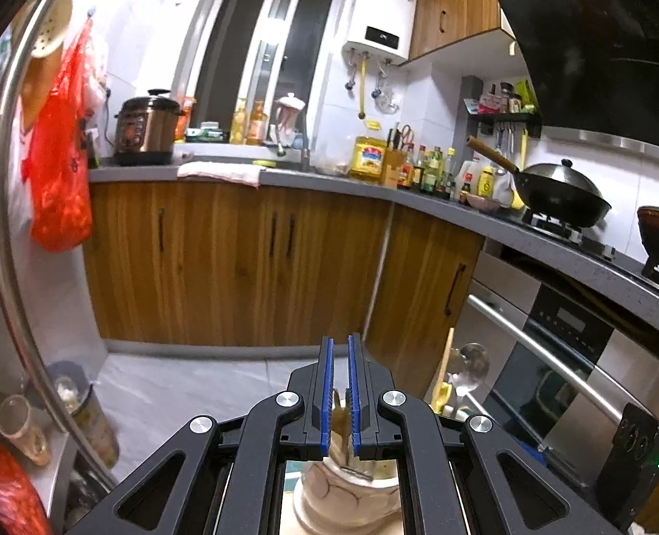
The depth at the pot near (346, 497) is 14.7 cm.
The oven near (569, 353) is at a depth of 36.4 cm.
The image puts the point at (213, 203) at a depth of 86.9 cm.
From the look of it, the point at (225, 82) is 127.1 cm from the camera.
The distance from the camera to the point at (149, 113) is 75.5 cm.
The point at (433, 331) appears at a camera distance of 79.0 cm.
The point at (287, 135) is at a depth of 125.6 cm.
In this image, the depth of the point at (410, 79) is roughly 133.2 cm.
